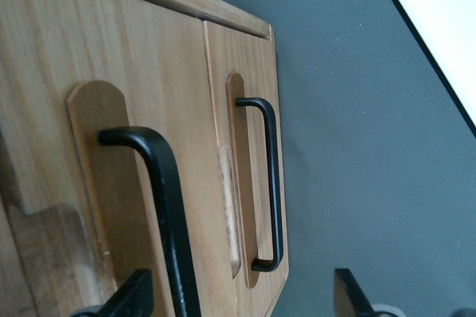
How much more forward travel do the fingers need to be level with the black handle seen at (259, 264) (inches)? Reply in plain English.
The remaining forward travel before the fingers are even with the black handle seen at (259, 264) is 5.8 in.
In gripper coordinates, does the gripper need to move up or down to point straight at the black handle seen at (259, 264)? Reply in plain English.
To aim directly at the black handle seen at (259, 264), the end effector must shift, in its own frame, down.
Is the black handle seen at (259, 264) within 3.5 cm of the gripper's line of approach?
no
